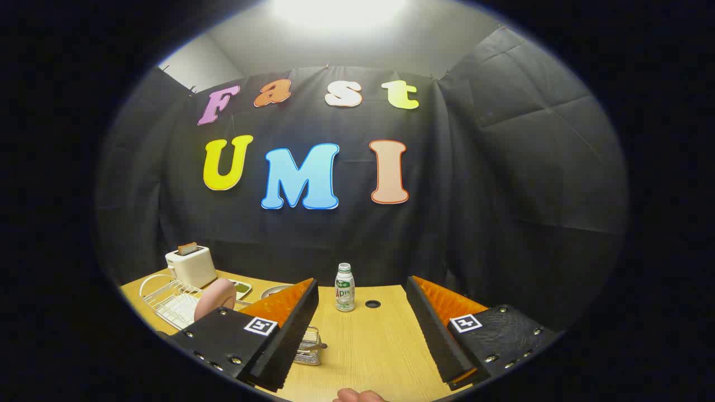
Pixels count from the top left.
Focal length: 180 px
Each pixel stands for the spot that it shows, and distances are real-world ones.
What's the length of the vector from the point at x=249, y=271 to the point at x=496, y=238?
97 centimeters
Check whether the point at x=294, y=204 lies at a greater depth than the point at x=496, y=238.
Yes
Give me the depth of the point at x=249, y=271.
64 centimeters
Is the point at x=429, y=153 set back farther from the camera than the point at x=379, y=312?
Yes
How long would a straight line from the point at x=258, y=234 to the point at x=294, y=204 be?
22 centimeters
Along the viewing direction, how far away is the point at x=258, y=234?
65 centimeters
What depth does the camera see the point at x=493, y=249 at?
49 centimeters
